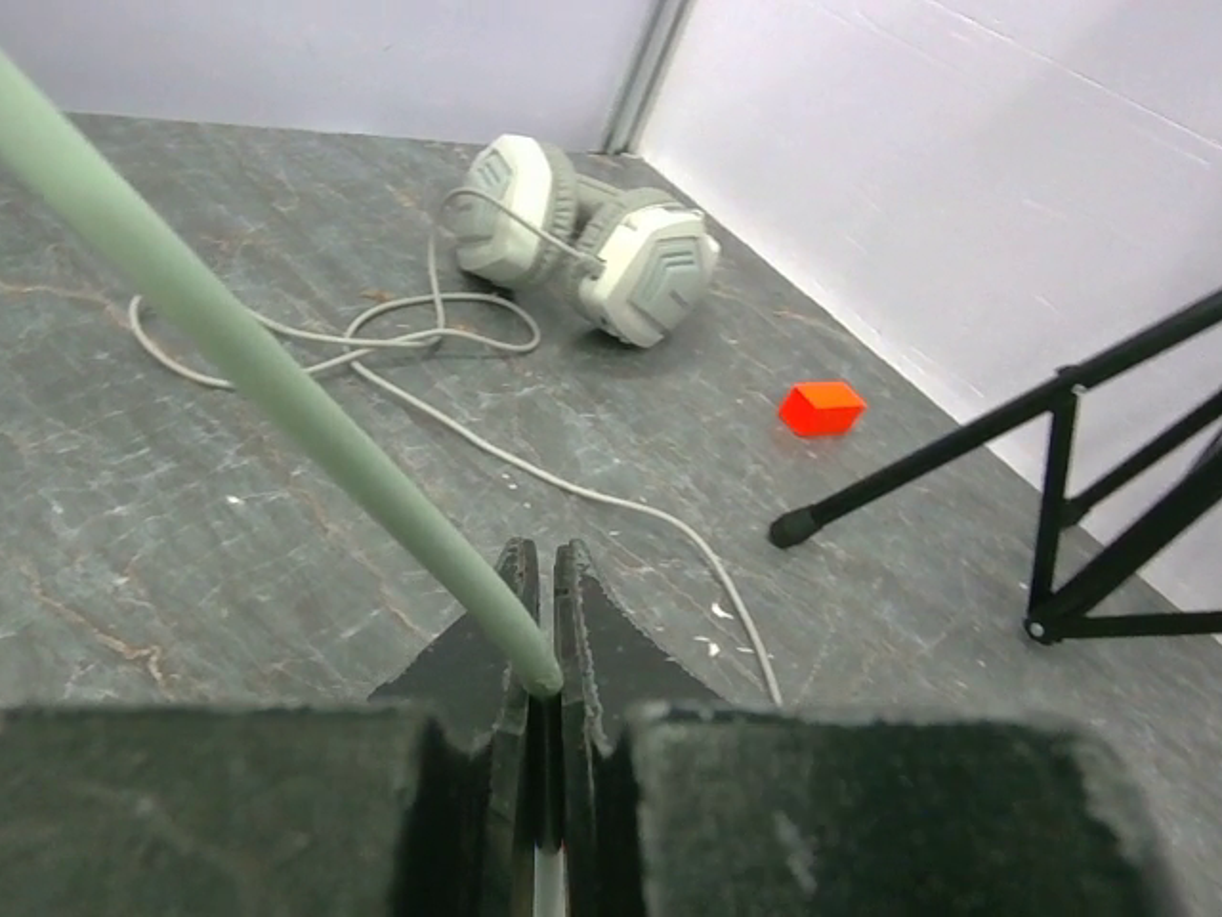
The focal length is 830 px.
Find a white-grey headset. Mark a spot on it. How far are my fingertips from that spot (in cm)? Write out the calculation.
Where the fingertips would meet: pixel (548, 554), depth ≈ 15.0 cm
White-grey headset: pixel (594, 222), depth ≈ 48.6 cm
Forward = object depth − fingertip depth = 48.6 − 15.0 = 33.6 cm
Right of the fingertips ≈ 2.4 cm
Down from the fingertips ≈ -15.7 cm
Distance = √(forward² + right² + down²) = √(33.6² + 2.4² + (-15.7)²) = 37.2 cm
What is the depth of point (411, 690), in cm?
8.3
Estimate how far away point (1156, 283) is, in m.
0.558
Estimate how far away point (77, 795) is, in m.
0.032
